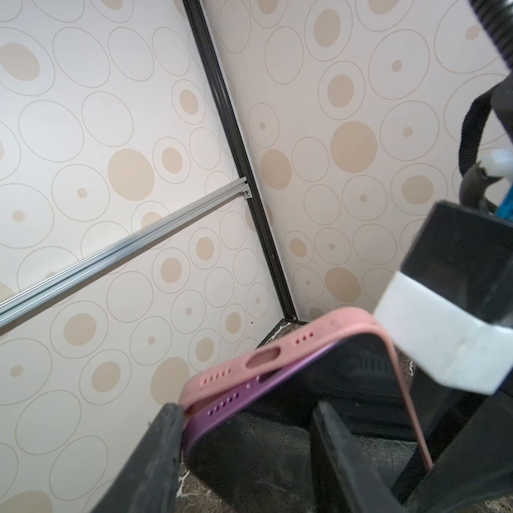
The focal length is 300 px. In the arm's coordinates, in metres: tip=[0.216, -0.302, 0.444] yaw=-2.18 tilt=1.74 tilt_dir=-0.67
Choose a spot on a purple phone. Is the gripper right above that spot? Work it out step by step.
Purple phone: at (242, 395)
Spot straight below the gripper: (243, 420)
Offset right in the picture ≈ 0.004 m
Offset up in the picture ≈ -0.004 m
Picture right, in the arm's axes = (cos(yaw), sin(yaw)) = (cos(-2.18), sin(-2.18)) = (-0.572, -0.820)
Picture up, in the arm's axes = (-sin(yaw), cos(yaw)) = (0.820, -0.572)
Move = offset right × picture right + offset up × picture up = 0.004 × (-0.572, -0.820) + (-0.004) × (0.820, -0.572) = (-0.006, -0.001) m
Target = tip + move = (0.216, -0.302) + (-0.006, -0.001) = (0.210, -0.303) m
Distance to move = √((-0.006)² + (-0.001)²) = 0.006 m
Lined up (within 0.02 m)? 0.006 < 0.02, so yes
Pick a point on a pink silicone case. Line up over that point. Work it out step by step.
Pink silicone case: at (342, 323)
Spot straight below the gripper: (243, 420)
Offset right in the picture ≈ 0.038 m
Offset up in the picture ≈ 0.003 m
Picture right, in the arm's axes = (cos(yaw), sin(yaw)) = (cos(-2.18), sin(-2.18)) = (-0.572, -0.820)
Picture up, in the arm's axes = (-sin(yaw), cos(yaw)) = (0.820, -0.572)
Move = offset right × picture right + offset up × picture up = 0.038 × (-0.572, -0.820) + 0.003 × (0.820, -0.572) = (-0.019, -0.033) m
Target = tip + move = (0.216, -0.302) + (-0.019, -0.033) = (0.197, -0.335) m
Distance to move = √((-0.019)² + (-0.033)²) = 0.038 m
Lined up before the move (within 0.02 m)? 0.038 ≥ 0.02, so no
